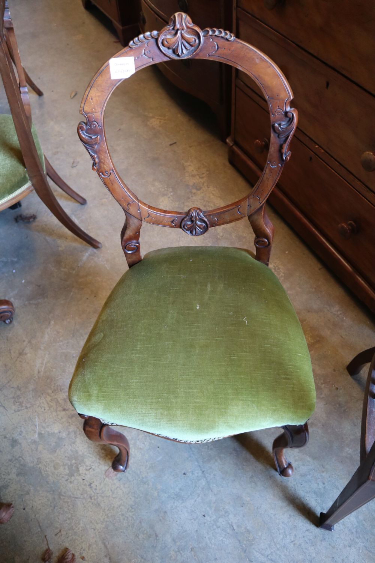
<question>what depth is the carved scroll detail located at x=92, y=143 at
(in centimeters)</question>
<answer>Approximately 112.4 centimeters</answer>
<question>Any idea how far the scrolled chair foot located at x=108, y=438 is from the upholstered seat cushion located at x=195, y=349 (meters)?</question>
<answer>Approximately 0.316 meters</answer>
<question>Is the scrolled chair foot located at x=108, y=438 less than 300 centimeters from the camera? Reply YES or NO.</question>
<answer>YES</answer>
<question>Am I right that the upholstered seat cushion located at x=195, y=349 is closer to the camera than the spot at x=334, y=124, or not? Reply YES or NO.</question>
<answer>YES</answer>
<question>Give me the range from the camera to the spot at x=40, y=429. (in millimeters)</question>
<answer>Approximately 1531 millimeters</answer>
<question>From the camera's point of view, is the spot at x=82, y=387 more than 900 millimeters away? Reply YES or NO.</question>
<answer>YES</answer>
